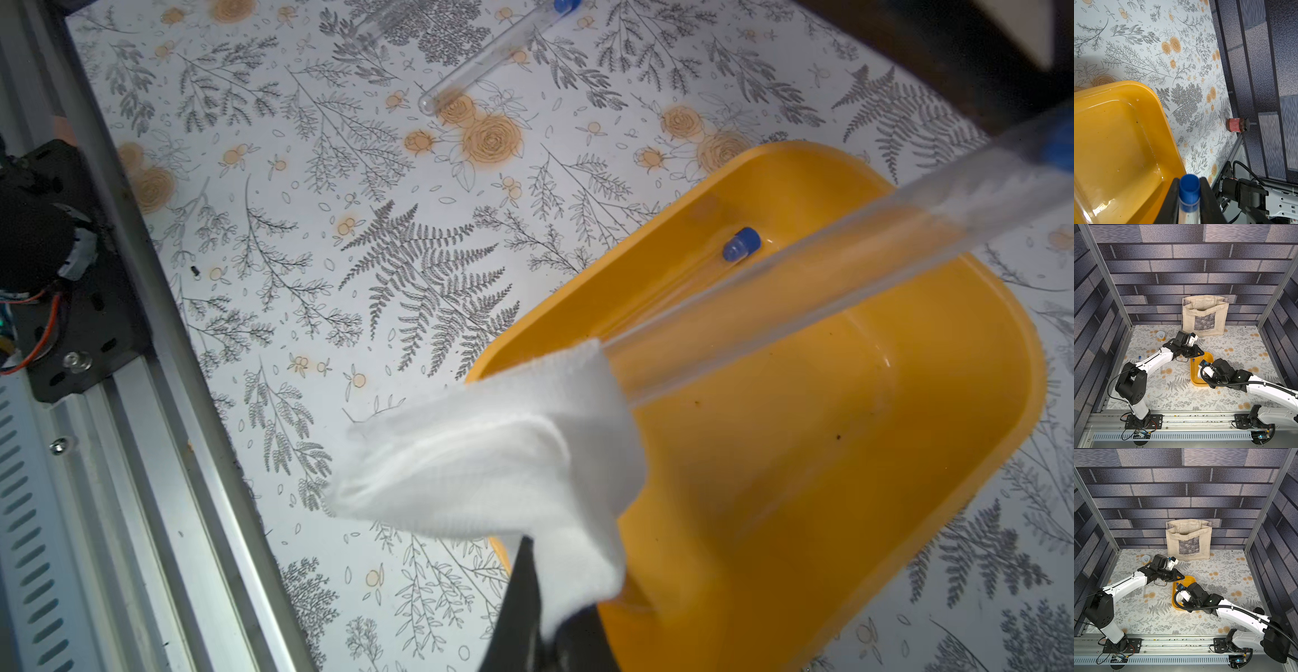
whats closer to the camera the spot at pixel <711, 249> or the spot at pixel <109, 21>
The spot at pixel <711, 249>
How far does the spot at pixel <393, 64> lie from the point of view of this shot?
Approximately 12.1 inches
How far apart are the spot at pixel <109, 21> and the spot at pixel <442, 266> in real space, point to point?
Approximately 15.7 inches
